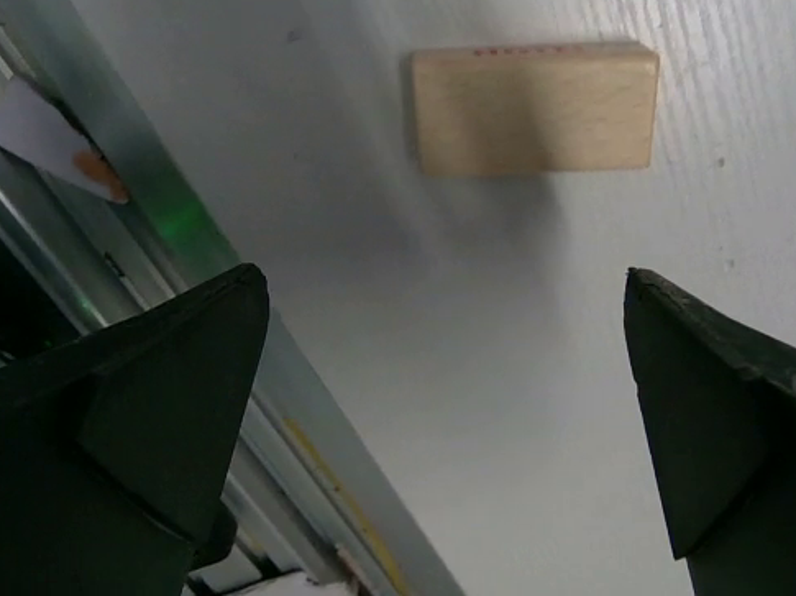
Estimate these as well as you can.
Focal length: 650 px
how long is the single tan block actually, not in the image about 6.4 centimeters
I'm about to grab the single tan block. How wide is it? about 3.3 centimeters
